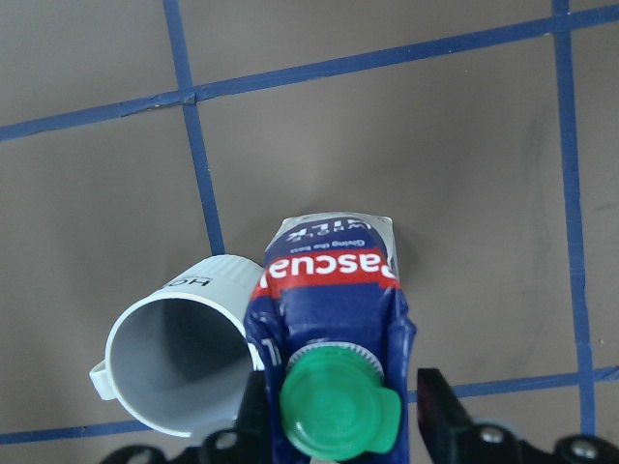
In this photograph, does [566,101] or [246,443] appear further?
[566,101]

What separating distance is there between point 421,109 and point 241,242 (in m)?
0.15

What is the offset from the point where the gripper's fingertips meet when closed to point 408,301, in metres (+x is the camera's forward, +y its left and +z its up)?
(0.157, -0.055, 0.009)

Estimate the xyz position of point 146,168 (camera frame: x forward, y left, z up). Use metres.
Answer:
(0.315, 0.119, 0.043)

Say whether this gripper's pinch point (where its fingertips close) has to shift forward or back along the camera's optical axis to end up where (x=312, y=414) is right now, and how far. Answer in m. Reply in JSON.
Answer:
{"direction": "back", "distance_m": 0.036}

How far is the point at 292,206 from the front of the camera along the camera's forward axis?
1.021 feet

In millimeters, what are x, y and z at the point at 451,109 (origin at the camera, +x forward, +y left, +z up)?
(290, -88, 78)

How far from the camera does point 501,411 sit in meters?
0.33

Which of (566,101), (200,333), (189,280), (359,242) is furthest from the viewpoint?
(200,333)

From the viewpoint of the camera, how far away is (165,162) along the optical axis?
1.028ft

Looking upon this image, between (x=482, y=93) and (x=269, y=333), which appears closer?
(x=269, y=333)

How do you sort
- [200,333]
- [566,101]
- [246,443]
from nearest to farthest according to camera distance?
[246,443] → [566,101] → [200,333]

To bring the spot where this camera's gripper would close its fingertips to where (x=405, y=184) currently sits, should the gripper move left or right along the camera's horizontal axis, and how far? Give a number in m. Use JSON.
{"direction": "right", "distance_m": 0.050}

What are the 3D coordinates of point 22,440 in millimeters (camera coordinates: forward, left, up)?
(369, 244, -176)

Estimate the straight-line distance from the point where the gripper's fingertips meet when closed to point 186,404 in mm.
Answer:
147

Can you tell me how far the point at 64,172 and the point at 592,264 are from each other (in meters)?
0.37

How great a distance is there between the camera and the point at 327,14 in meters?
0.28

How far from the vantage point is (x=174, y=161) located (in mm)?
312

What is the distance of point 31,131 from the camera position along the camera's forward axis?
31.6 cm

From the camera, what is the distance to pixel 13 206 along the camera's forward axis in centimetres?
33.0

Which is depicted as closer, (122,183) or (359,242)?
(359,242)

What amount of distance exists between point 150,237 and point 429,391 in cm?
24.7

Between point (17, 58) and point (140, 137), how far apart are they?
10.1 centimetres

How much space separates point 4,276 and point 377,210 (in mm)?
288

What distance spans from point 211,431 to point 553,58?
303 mm

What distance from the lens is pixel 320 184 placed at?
307 mm

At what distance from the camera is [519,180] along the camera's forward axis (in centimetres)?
29.5
